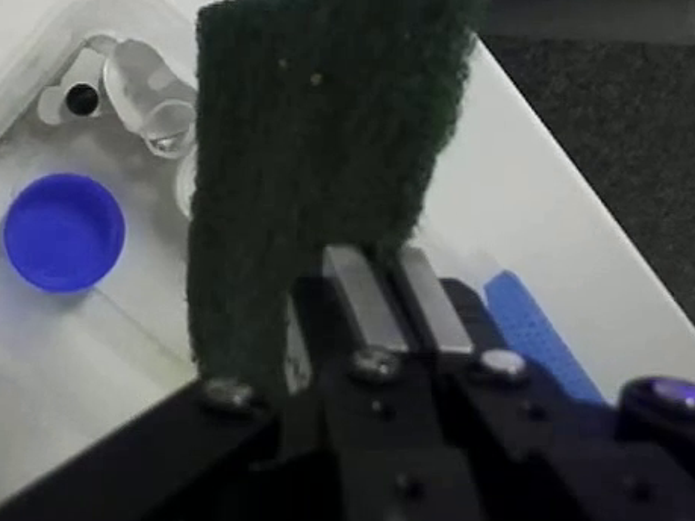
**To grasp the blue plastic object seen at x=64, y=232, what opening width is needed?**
3.9 cm

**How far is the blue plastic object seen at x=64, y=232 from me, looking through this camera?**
36.0 cm

